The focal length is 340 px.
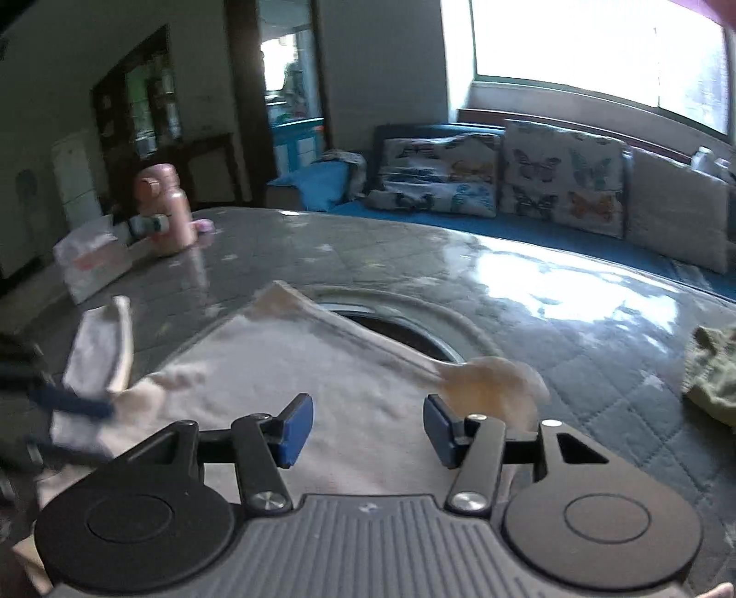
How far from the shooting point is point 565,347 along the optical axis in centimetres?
26.3

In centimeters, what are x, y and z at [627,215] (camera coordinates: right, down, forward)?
(121.4, -48.3, 120.5)

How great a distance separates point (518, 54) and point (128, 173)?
445.8 centimetres

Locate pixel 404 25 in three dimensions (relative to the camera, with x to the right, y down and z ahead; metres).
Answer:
(0.202, -1.647, 1.392)

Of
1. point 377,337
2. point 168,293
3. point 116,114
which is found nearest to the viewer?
point 377,337

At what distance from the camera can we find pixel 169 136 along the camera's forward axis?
2.617 metres

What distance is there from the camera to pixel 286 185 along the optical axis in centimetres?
137.0

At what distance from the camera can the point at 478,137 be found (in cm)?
144.5

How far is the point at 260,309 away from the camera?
1.100 feet

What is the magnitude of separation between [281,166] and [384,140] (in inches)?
67.20

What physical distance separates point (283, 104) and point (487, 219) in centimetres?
319.5

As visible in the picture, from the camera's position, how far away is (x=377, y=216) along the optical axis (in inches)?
57.41

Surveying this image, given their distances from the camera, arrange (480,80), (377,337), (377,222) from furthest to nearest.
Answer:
(480,80)
(377,222)
(377,337)

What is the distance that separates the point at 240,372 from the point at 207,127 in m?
2.995

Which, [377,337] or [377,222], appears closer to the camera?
[377,337]

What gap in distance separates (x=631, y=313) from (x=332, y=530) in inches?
14.86

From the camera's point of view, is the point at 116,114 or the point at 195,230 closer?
the point at 195,230

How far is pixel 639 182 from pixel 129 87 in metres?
5.047

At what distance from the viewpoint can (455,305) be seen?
0.327m

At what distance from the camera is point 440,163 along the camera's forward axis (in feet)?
5.045

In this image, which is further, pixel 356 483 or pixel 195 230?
pixel 195 230

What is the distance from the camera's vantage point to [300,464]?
0.200 metres

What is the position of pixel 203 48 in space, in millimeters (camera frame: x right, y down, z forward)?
(-1391, -2273, 1945)
